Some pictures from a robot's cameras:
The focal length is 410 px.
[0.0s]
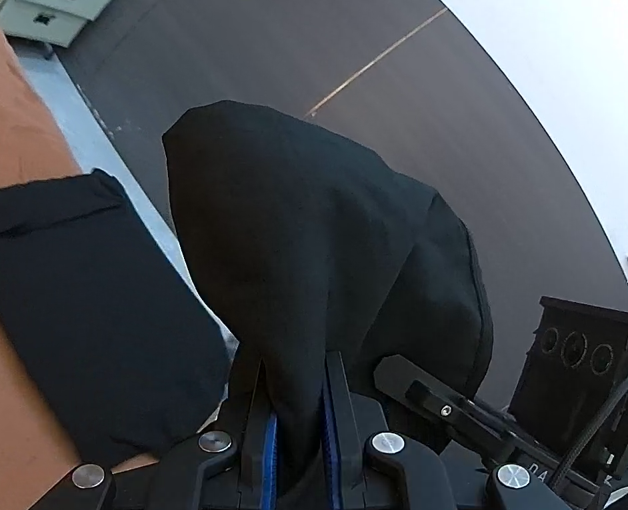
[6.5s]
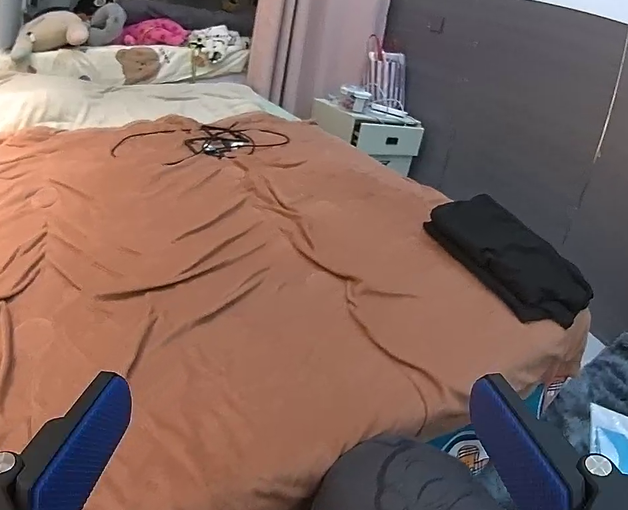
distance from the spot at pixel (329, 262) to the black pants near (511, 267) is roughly 0.296 m
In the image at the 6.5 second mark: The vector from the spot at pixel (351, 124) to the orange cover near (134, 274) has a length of 1.362 m.
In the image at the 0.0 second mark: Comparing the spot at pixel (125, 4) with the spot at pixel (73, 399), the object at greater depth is the spot at pixel (125, 4).
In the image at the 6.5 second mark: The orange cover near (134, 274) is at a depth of 0.493 m.
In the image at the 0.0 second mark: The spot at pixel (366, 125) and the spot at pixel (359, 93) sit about 0.091 m from each other.
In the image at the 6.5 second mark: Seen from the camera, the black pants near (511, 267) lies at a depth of 0.606 m.
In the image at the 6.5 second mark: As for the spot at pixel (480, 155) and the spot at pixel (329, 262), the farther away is the spot at pixel (480, 155).
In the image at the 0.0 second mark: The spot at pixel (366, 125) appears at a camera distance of 1.069 m.
